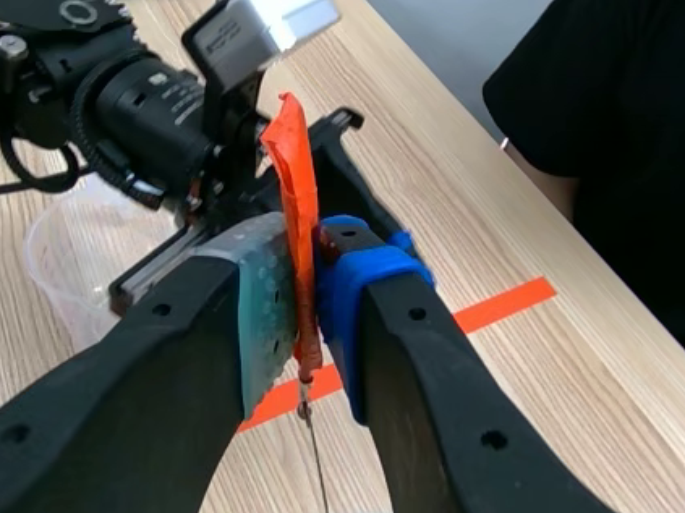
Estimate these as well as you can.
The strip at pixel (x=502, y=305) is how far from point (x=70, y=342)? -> 32.1 cm.
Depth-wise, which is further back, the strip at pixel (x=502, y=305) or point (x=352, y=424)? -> The strip at pixel (x=502, y=305).
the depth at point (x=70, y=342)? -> 44.4 cm.
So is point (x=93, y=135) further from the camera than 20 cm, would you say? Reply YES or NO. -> YES.
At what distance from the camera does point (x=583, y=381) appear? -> 47.1 cm.
